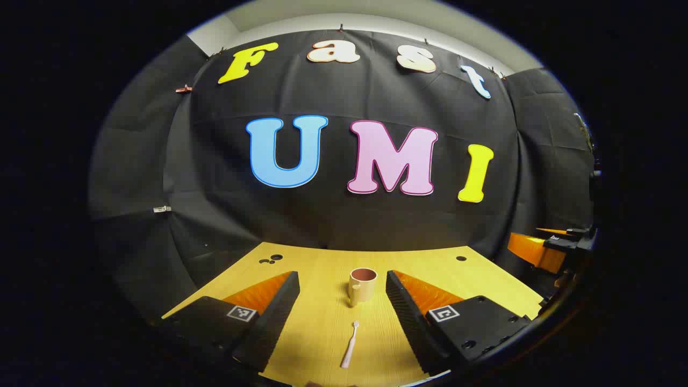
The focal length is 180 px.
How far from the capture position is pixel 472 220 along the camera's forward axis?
674mm

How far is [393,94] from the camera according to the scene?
1.801 ft

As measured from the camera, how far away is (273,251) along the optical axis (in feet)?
2.235

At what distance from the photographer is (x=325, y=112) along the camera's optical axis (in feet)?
1.863

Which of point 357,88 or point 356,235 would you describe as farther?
point 356,235

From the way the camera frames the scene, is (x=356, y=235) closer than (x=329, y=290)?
No

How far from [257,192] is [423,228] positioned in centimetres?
73.4

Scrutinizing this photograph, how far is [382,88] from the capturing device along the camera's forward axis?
21.46 inches

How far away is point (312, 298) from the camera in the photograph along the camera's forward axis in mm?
415

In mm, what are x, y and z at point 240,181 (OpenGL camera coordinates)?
(-429, 77, -631)

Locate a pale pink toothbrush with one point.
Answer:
(351, 344)

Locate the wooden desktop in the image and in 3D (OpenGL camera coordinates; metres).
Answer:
[322,323], at (-0.049, -0.350, -0.314)

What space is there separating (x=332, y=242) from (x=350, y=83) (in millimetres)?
765

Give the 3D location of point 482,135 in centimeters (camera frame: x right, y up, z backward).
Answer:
(64.5, 32.7, -54.8)

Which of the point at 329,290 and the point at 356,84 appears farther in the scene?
the point at 356,84

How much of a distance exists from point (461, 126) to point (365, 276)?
2.490 ft

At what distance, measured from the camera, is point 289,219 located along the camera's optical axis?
696 mm

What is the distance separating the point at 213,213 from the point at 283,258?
15.19 inches

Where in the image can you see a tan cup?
(362, 286)

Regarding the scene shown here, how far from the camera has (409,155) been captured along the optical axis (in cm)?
59.8
